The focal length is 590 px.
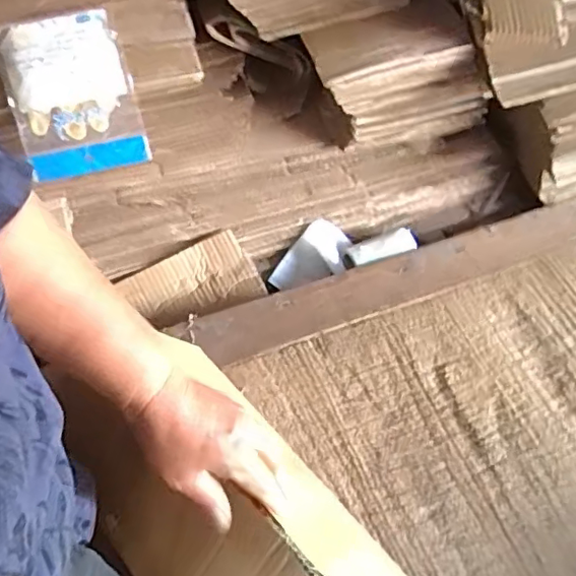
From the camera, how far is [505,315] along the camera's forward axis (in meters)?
0.819

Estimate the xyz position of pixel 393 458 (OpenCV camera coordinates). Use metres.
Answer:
(0.126, 0.204, 0.700)

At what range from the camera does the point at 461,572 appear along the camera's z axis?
0.632 meters

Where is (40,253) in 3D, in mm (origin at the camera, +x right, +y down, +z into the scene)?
(-163, -23, 382)

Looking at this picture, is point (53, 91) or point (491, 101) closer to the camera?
point (53, 91)

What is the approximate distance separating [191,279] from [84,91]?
287mm

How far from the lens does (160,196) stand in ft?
2.657

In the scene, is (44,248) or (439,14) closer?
(44,248)

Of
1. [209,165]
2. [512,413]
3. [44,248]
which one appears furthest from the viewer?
[209,165]

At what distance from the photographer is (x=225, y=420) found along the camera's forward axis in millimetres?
418

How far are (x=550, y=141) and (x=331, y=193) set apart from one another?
306mm

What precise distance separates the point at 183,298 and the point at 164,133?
228 millimetres

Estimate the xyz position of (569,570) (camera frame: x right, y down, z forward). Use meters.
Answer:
(0.303, 0.304, 0.636)

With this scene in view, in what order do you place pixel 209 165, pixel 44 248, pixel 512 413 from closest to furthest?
1. pixel 44 248
2. pixel 512 413
3. pixel 209 165

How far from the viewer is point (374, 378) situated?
76.1cm

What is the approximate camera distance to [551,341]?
0.793m

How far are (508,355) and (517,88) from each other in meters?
0.345

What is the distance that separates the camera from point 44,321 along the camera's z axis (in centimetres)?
37.3

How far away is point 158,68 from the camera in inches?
27.52

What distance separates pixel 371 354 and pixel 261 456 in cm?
37.0

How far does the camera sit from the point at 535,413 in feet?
2.418

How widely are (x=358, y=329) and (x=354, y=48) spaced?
0.361 meters

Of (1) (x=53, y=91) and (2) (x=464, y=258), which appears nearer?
(1) (x=53, y=91)
